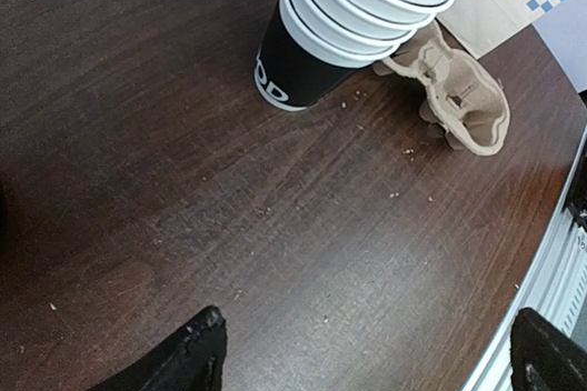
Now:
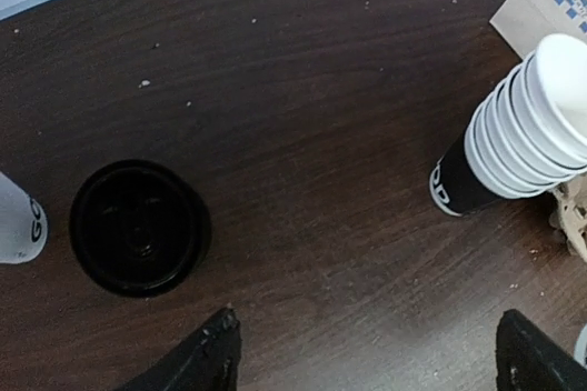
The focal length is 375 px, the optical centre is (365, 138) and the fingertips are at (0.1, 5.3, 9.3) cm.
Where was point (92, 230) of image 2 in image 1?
out of view
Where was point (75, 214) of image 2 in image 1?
out of view
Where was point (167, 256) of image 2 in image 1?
out of view
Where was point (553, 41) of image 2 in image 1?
out of view
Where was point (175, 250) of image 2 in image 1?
out of view
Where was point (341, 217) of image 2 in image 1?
[160, 147]
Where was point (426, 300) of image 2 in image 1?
[288, 232]
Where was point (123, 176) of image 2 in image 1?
out of view
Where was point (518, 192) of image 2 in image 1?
[367, 56]
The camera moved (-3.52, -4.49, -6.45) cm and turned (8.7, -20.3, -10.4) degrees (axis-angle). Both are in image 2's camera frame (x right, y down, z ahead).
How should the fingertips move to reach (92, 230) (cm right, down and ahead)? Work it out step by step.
Match in image 1: out of view, so can't triangulate
Depth by eye ≈ 18.8 cm
Right of the camera ≈ -17.2 cm
Down from the camera ≈ 5.8 cm
From the fingertips = (right, down, depth) - fingertips = (-17.2, 5.8, 18.8) - (0.1, 5.3, 9.3) = (-17.3, 0.5, 9.5) cm
Between the fingers? no
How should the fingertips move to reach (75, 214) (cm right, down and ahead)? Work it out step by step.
Match in image 1: out of view, so can't triangulate
Depth by eye ≈ 18.2 cm
Right of the camera ≈ -18.1 cm
Down from the camera ≈ 4.8 cm
From the fingertips = (right, down, depth) - fingertips = (-18.1, 4.8, 18.2) - (0.1, 5.3, 9.3) = (-18.2, -0.5, 8.9) cm
Between the fingers? no
